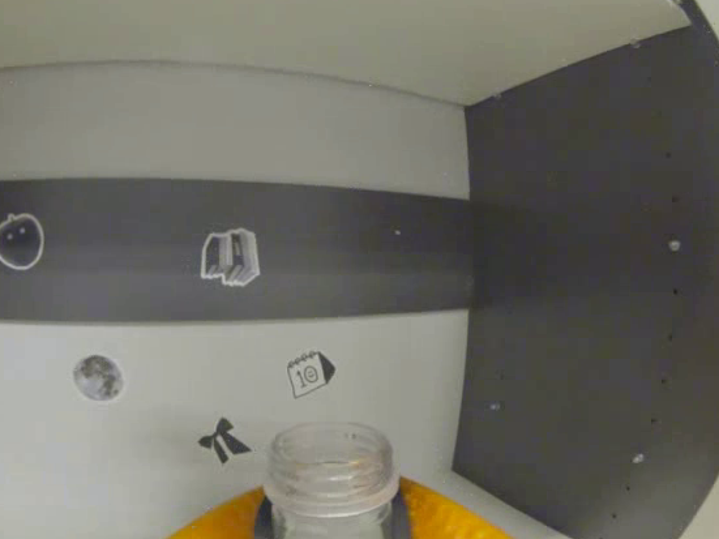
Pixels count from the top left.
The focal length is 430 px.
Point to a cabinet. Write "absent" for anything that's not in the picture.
(x=213, y=122)

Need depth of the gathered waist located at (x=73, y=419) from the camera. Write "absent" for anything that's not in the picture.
absent

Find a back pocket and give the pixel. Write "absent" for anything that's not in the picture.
absent

